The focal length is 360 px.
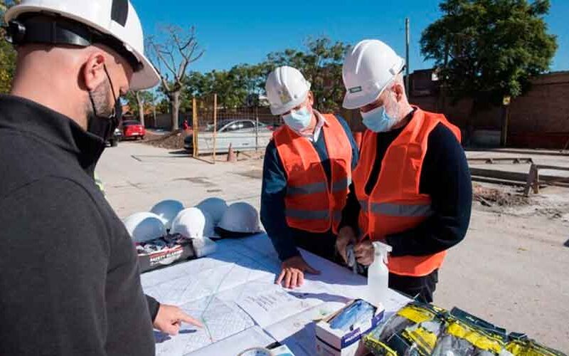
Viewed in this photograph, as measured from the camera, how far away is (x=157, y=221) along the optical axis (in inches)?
92.5

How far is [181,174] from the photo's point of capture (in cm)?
1098

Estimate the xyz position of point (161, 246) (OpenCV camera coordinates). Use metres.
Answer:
(-0.71, 0.40, 2.09)

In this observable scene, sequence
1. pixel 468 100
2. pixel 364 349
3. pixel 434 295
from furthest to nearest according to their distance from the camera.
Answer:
1. pixel 468 100
2. pixel 434 295
3. pixel 364 349

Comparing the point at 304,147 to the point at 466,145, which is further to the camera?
the point at 466,145

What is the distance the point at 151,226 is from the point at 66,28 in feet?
5.48

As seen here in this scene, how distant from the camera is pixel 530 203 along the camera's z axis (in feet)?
21.6

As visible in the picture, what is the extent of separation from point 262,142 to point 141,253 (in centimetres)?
1442

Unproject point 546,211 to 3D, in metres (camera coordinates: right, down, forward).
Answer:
(4.47, 0.58, 6.11)

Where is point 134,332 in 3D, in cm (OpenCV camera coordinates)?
(-36, 37, 85)

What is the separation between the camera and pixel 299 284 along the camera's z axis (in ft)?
5.82

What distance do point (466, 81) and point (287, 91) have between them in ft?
63.1

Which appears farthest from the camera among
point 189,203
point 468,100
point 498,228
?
point 468,100

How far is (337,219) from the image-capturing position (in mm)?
2281

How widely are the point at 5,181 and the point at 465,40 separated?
70.3 feet

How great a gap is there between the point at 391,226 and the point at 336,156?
73 centimetres

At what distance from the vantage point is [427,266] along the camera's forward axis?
1750mm

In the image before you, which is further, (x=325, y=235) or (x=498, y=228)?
(x=498, y=228)

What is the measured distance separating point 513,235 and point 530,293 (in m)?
1.87

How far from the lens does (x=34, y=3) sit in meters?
0.82

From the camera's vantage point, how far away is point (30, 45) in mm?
793

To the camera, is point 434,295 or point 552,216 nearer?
point 434,295

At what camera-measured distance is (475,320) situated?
3.92ft
